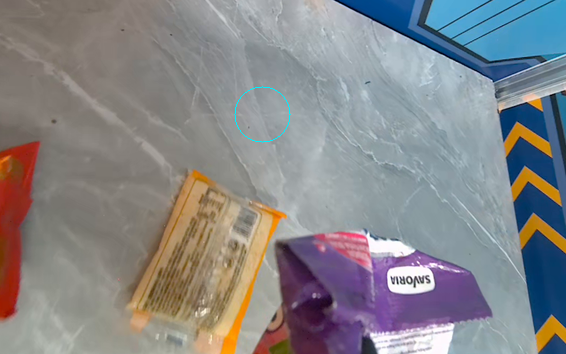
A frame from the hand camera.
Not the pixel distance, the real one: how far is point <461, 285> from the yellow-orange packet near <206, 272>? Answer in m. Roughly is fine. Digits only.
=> 0.18
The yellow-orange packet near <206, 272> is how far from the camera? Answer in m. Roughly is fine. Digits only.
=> 0.26
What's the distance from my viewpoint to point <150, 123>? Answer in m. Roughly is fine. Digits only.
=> 0.27
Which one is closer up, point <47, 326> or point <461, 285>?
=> point <461, 285>
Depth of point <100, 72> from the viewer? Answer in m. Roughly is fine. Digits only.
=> 0.25
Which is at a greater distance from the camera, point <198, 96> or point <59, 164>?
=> point <198, 96>
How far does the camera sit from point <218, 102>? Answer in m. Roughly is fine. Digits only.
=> 0.30
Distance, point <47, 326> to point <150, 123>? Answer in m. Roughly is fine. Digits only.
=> 0.12
